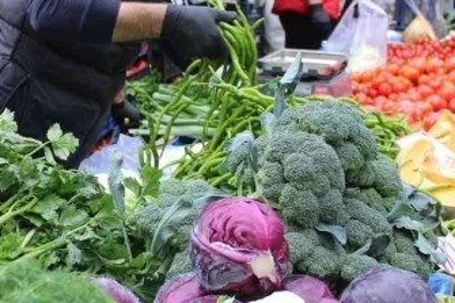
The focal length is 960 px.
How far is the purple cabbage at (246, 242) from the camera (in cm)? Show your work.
Edge pixels: (244, 196), (244, 300)
Actual size ≈ 22.4 cm
Apparent size = 300 − 196 = 104 px
Distance = focal length × actual size / apparent size = 960 × 22.4 / 104 = 206.8 cm
